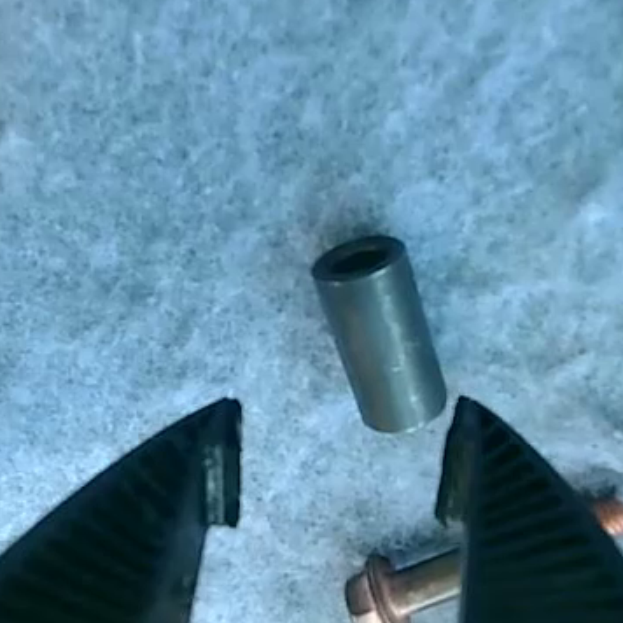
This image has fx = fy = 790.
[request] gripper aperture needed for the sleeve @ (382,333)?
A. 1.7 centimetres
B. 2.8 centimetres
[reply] A. 1.7 centimetres
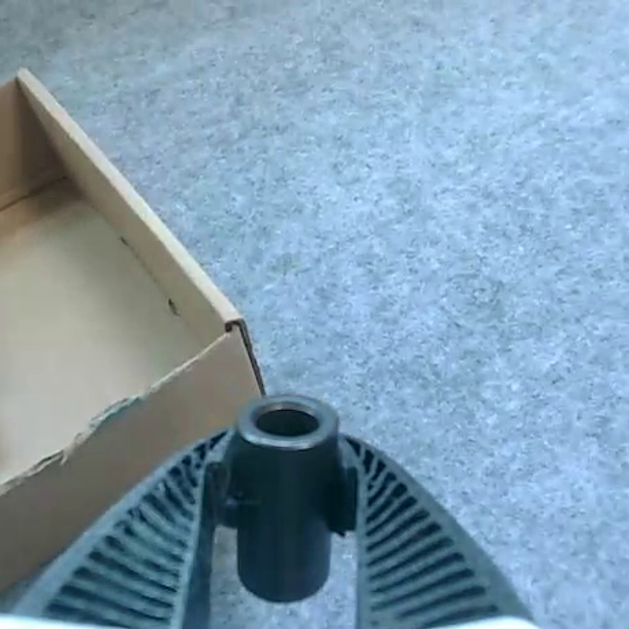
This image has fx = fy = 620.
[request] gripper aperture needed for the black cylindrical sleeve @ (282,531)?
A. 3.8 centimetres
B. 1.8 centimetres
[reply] B. 1.8 centimetres
